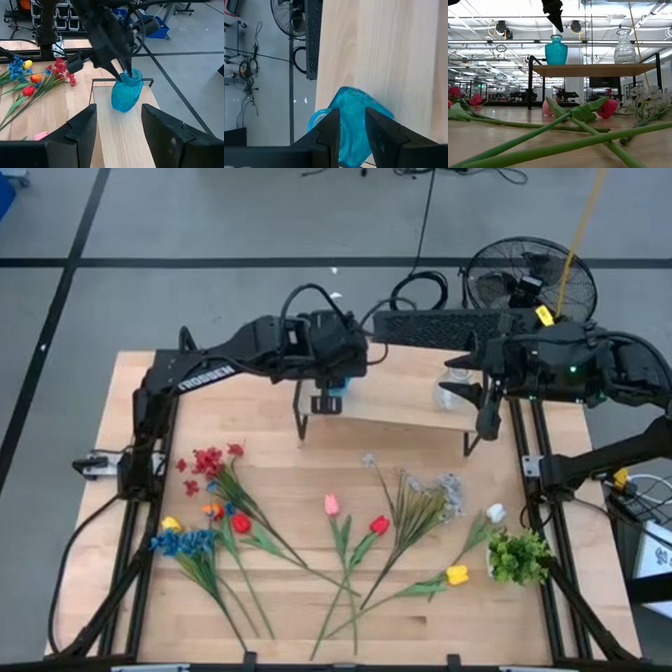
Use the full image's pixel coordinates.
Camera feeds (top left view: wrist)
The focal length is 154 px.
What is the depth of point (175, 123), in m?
0.07
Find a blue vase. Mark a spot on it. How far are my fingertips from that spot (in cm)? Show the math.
Where the fingertips would meet: pixel (118, 109), depth ~ 10.9 cm
Blue vase: pixel (126, 94), depth ~ 37.4 cm
Forward = object depth - fingertip depth = 37.4 - 10.9 = 26.5 cm
Right of the fingertips ~ 4.5 cm
Down from the fingertips ~ 0.7 cm
Total distance = sqrt(forward**2 + right**2 + down**2) = sqrt(26.5**2 + 4.5**2 + 0.7**2) = 26.9 cm
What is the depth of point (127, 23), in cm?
25.4
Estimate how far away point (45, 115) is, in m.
0.55
